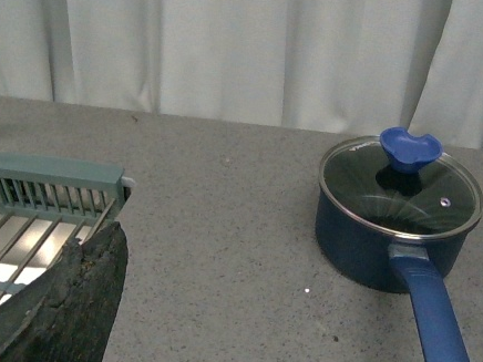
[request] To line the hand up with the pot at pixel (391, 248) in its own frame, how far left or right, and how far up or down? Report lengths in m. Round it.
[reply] 0.10 meters right, 0.20 meters down
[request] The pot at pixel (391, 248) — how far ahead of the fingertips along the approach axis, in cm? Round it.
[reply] Approximately 22 centimeters
